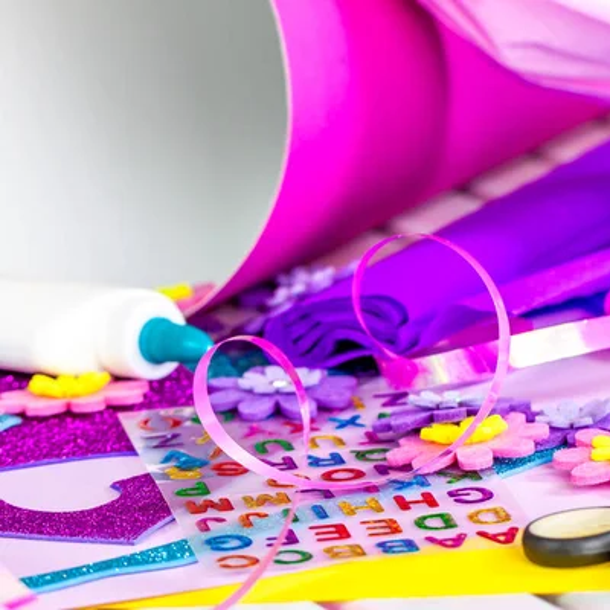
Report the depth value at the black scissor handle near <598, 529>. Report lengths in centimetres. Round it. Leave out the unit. 73
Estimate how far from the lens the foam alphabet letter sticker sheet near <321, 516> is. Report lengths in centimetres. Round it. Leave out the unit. 77
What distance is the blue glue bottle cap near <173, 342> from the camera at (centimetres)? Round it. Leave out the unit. 90
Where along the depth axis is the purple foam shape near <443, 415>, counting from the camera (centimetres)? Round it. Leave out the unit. 84
